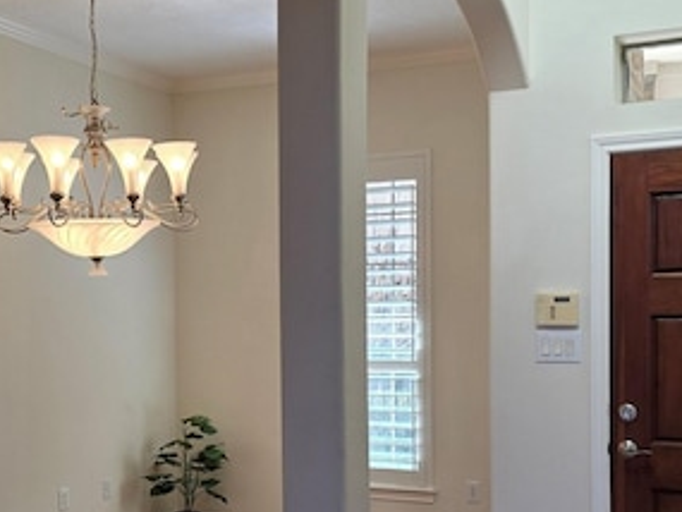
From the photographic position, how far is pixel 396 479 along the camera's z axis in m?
6.05

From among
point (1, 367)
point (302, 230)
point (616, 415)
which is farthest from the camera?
point (1, 367)

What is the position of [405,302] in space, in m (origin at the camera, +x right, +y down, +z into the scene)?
(0.39, 0.29, 6.11)

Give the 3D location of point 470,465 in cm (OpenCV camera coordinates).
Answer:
(77, 124, 587)

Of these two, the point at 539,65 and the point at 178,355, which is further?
the point at 178,355

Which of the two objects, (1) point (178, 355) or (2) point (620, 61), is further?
(1) point (178, 355)

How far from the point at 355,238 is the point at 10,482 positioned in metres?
3.57

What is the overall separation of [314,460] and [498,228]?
1.78 meters

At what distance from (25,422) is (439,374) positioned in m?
2.40

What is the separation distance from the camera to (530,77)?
3.84 m

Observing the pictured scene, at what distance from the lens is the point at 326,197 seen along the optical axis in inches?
92.0

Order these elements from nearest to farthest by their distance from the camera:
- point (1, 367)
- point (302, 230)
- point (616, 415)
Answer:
point (302, 230)
point (616, 415)
point (1, 367)

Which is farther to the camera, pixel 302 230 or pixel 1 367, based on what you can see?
pixel 1 367

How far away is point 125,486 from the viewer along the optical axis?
614 centimetres

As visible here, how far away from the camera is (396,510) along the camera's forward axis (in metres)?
6.03

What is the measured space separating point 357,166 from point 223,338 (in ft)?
14.2

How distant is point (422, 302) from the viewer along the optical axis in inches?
239

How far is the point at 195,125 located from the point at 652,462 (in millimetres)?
4170

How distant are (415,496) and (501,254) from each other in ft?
8.52

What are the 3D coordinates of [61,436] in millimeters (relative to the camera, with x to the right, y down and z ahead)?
(-1599, 1032, 5615)

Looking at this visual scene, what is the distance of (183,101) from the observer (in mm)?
6839

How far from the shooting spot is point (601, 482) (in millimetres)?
3607

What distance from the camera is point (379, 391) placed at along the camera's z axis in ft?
20.1
